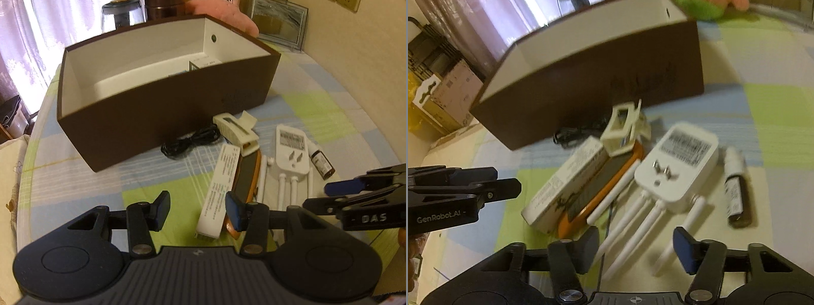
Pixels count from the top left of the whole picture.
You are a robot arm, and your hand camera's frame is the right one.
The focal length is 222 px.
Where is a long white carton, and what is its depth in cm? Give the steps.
Position in the image: (567, 180)
Edge pixels: (553, 174), (577, 193)
Size in the image = sqrt((577 - 553)**2 + (193 - 174)**2) = 31 px
Physical size ~ 3.6 cm
Depth = focal length * physical size / size in the image = 222 * 3.6 / 31 = 25.8 cm
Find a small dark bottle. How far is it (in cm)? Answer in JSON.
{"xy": [735, 189], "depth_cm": 19.3}
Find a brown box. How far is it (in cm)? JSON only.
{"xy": [592, 76], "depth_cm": 25.3}
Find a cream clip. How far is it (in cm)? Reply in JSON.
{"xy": [624, 130], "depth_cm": 24.6}
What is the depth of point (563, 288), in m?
0.06
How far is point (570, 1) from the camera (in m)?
0.39
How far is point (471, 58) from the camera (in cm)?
144.3
